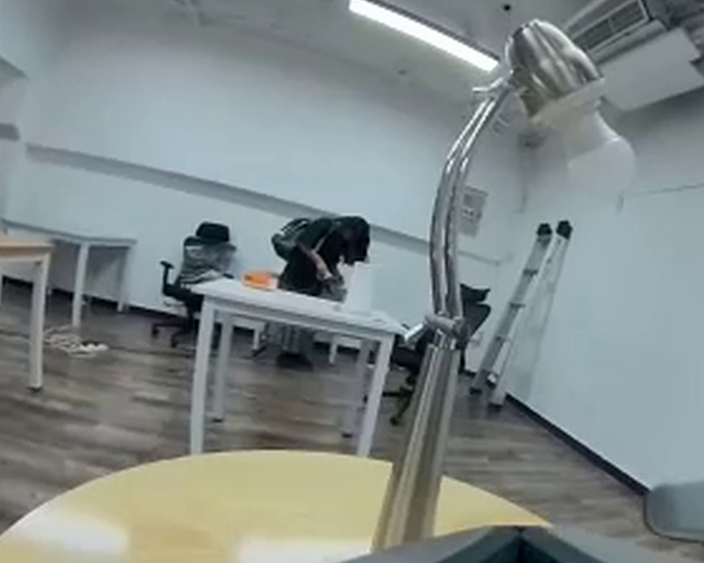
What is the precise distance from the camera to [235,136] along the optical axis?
4247 mm

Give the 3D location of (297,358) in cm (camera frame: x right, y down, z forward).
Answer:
(-54.2, 73.2, 384.2)

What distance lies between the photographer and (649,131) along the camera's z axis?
240.6 centimetres

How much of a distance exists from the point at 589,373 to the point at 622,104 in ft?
7.520

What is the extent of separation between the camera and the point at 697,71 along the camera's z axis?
1677 millimetres

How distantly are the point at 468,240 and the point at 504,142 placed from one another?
52.85 inches

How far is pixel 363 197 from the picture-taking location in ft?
14.299

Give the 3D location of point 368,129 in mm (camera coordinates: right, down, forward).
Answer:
(114, -1699, 4316)

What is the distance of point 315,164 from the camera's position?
4312mm

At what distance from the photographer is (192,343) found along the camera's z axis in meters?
3.626

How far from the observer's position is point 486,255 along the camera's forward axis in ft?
14.500

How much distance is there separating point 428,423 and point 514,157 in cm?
489.5

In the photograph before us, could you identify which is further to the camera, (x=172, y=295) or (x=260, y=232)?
(x=260, y=232)

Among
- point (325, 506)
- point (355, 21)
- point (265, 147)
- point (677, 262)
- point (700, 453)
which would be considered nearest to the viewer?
point (325, 506)

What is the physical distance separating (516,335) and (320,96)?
333.1 cm

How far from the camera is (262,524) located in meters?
0.384

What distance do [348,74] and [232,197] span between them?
182.3cm

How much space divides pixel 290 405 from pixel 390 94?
3.512m

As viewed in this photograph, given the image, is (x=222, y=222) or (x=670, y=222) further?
(x=222, y=222)

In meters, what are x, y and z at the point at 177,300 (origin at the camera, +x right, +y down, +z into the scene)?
(-1.664, 0.148, 3.796)

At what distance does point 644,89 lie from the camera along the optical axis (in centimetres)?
214.5

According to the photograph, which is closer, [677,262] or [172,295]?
[677,262]

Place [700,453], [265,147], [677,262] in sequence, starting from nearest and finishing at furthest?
[700,453] → [677,262] → [265,147]
